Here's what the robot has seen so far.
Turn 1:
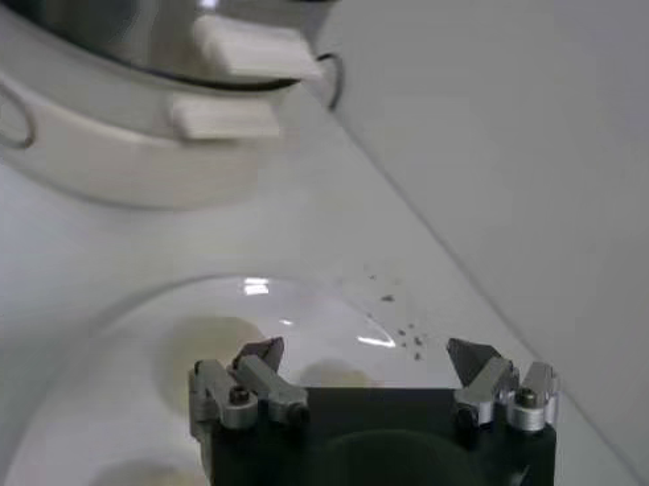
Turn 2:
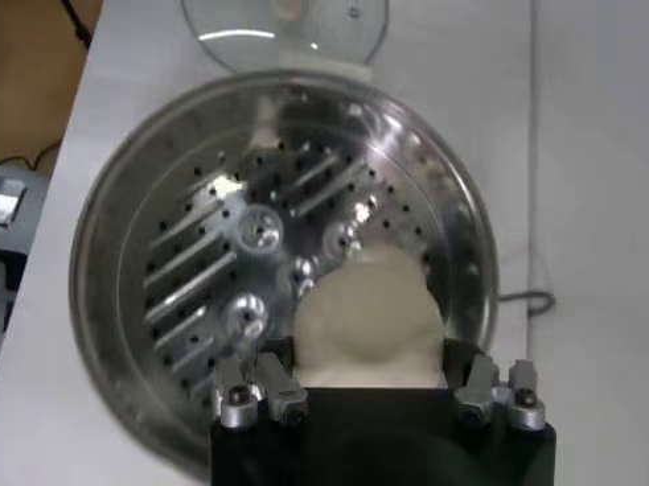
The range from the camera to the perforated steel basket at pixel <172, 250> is 0.370 m.
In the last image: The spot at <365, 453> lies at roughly 0.124 m from the camera.
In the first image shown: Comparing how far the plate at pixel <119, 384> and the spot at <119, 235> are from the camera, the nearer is the plate at pixel <119, 384>.
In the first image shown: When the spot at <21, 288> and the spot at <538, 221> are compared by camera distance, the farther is the spot at <538, 221>.
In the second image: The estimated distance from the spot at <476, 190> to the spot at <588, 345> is 0.358 m.
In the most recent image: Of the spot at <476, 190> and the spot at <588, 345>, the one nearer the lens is the spot at <476, 190>.
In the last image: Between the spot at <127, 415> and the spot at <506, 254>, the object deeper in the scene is the spot at <506, 254>.
